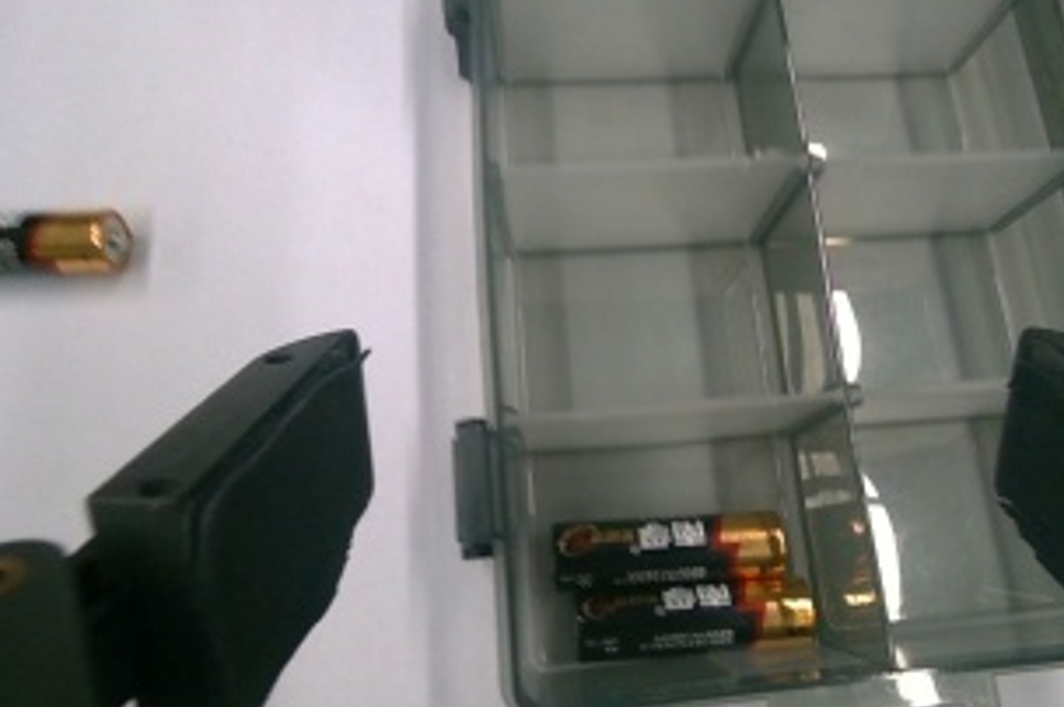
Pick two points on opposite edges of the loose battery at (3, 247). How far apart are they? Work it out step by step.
Physical size ~ 1.3 cm
Edges: (2, 216), (4, 275)
Size in the image = sqrt((4 - 2)**2 + (275 - 216)**2) = 59 px
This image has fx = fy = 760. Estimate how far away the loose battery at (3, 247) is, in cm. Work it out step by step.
Distance from the camera = focal length * physical size / size in the image = 760 * 1.3 / 59 = 16.7 cm
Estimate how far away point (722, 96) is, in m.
0.202
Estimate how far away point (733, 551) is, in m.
0.156
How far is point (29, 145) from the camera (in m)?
0.185
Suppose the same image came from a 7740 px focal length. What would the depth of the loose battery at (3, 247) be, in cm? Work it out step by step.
Distance from the camera = focal length * physical size / size in the image = 7740 * 1.3 / 59 = 170.5 cm
